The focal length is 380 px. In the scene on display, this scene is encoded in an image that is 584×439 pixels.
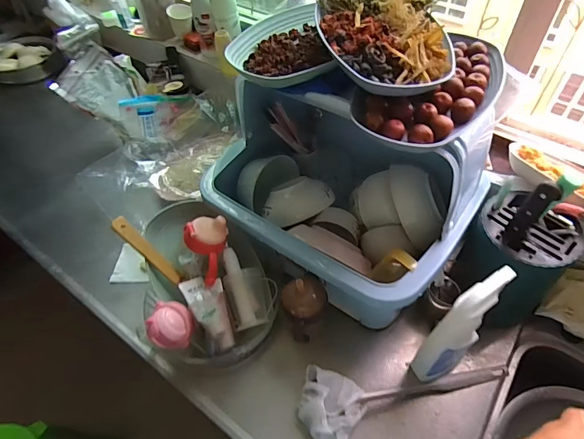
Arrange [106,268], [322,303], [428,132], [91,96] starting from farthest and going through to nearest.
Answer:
1. [91,96]
2. [106,268]
3. [322,303]
4. [428,132]

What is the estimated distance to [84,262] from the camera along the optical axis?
82.5 centimetres

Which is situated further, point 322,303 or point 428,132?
point 322,303

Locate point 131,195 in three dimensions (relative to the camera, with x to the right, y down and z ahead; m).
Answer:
(-0.370, -0.055, 0.897)

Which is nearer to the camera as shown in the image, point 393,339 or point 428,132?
point 428,132

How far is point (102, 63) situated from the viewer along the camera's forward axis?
98.8 cm

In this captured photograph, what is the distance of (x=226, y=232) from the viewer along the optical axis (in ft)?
2.18

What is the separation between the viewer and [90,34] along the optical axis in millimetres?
1074

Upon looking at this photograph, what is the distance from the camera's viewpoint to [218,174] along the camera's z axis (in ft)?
2.44

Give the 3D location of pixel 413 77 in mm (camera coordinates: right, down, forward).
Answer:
(158, -183, 476)

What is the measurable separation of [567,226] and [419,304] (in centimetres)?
27.1

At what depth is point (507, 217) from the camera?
1.886 ft

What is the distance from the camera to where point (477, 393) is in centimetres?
62.1

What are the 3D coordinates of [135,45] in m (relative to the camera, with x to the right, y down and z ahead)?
(-0.505, -0.564, 1.250)

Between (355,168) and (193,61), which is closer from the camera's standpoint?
(355,168)

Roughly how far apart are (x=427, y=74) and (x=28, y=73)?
1.32 meters

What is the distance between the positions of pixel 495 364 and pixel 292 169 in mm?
538

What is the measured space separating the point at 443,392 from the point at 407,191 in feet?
1.14

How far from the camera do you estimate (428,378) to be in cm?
62.5

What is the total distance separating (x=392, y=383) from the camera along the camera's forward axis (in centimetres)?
63.6

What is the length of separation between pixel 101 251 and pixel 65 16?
72.2 cm

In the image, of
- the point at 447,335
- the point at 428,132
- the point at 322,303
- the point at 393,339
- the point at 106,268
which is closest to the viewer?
the point at 428,132

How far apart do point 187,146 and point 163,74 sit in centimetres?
28.8
